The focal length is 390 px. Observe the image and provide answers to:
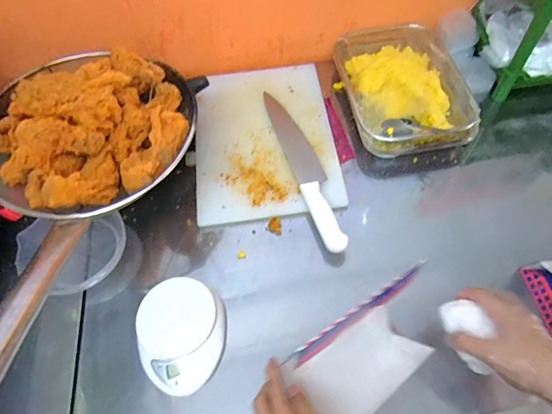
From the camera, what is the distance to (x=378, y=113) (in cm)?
69.9

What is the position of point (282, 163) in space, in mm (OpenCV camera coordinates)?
(12, -76, 679)

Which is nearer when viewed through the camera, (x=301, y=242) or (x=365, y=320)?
(x=365, y=320)

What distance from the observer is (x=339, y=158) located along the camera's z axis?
68.3cm

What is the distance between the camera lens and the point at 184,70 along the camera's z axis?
797 millimetres

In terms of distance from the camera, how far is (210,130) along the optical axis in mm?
722

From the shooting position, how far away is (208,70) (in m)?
0.810

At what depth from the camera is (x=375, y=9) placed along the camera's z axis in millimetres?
758

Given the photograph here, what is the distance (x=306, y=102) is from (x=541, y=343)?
0.542 metres

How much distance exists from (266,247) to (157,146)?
233 millimetres

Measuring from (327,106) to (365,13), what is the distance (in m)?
0.209

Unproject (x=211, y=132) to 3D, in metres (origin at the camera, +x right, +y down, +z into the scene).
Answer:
(-0.117, -0.137, 0.720)

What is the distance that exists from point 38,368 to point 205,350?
0.366 metres

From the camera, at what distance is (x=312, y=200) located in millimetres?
617

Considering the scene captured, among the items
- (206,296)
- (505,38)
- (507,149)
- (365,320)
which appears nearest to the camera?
(365,320)

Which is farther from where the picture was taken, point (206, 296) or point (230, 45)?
point (230, 45)

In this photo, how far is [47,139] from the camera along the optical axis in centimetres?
50.4

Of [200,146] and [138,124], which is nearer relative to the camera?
[138,124]

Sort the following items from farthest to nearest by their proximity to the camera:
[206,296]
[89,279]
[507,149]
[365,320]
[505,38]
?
1. [507,149]
2. [505,38]
3. [89,279]
4. [206,296]
5. [365,320]

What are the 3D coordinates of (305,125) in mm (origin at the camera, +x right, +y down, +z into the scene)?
(55, -152, 718)

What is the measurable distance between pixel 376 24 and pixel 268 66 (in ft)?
0.774

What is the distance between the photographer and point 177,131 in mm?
574

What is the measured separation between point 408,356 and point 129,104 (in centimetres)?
51.7
